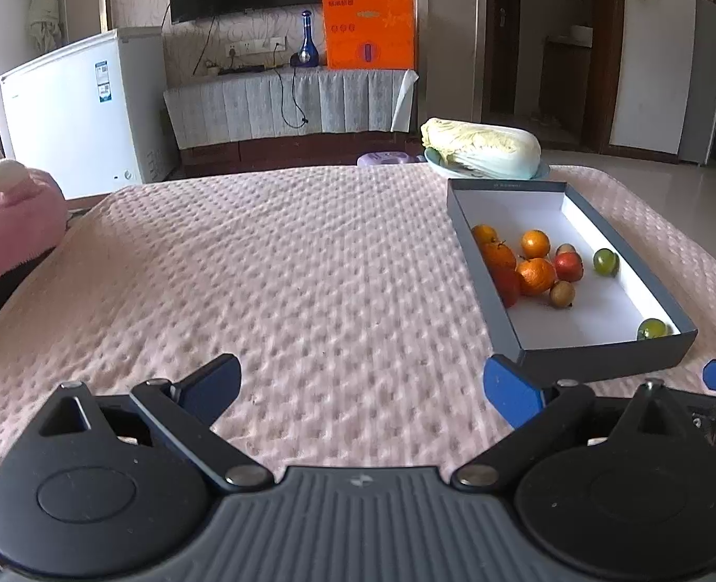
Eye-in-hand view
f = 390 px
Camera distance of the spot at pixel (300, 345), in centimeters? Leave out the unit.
30.9
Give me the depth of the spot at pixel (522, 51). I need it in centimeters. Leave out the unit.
283.3
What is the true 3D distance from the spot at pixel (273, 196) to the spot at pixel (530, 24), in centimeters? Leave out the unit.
351.9
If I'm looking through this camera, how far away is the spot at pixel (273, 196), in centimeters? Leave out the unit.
54.3
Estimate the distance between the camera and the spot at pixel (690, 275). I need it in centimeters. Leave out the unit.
35.5
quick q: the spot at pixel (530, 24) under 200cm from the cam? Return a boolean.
false
